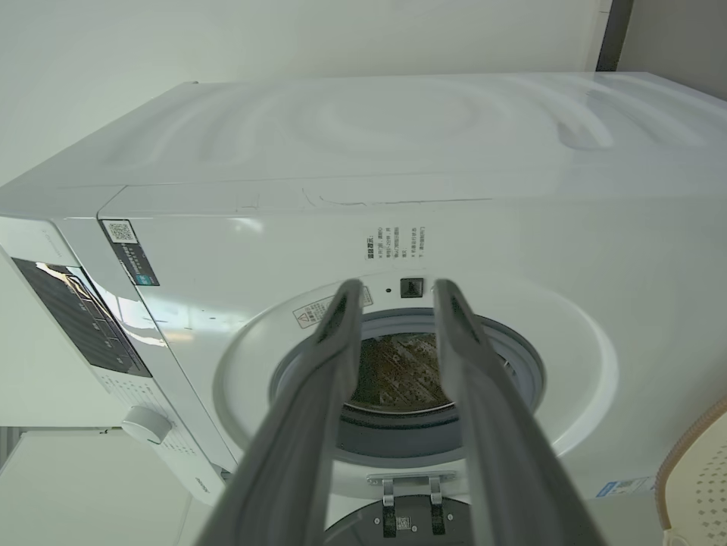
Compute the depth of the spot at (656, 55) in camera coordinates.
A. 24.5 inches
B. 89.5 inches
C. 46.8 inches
A.

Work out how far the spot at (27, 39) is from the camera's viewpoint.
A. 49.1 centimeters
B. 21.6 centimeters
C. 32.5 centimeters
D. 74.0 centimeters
D.

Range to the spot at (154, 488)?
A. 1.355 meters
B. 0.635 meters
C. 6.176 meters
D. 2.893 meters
A.

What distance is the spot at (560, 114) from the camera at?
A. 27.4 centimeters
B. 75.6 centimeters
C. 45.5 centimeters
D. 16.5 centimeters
C.

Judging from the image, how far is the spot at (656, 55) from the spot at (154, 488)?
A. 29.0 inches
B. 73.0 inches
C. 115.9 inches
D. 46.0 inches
B.

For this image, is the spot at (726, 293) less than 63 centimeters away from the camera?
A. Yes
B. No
A.

